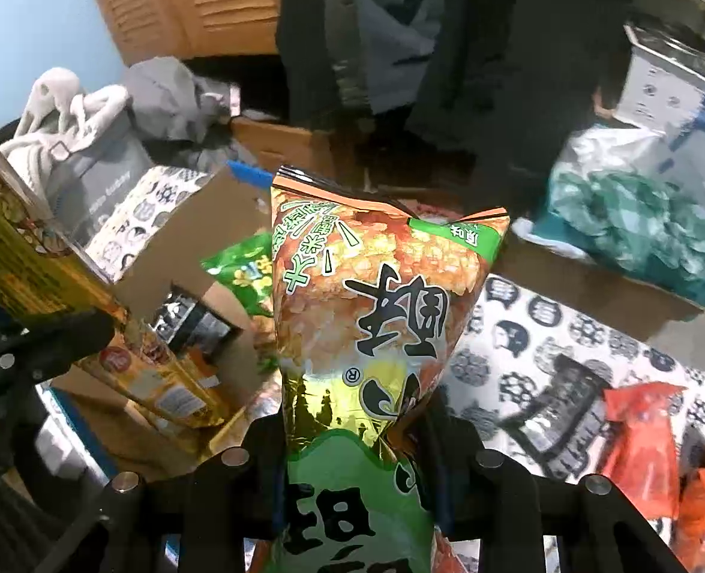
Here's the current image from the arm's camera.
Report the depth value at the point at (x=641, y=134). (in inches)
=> It's 16.7 inches away.
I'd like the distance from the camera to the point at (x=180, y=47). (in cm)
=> 73.0 centimeters from the camera.
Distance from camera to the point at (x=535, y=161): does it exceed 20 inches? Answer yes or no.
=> no
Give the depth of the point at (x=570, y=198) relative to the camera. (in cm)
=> I'd estimate 41.8 centimeters.
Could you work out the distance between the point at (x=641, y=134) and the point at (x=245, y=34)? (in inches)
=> My estimate is 30.7 inches.
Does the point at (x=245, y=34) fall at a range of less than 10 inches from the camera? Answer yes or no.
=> no
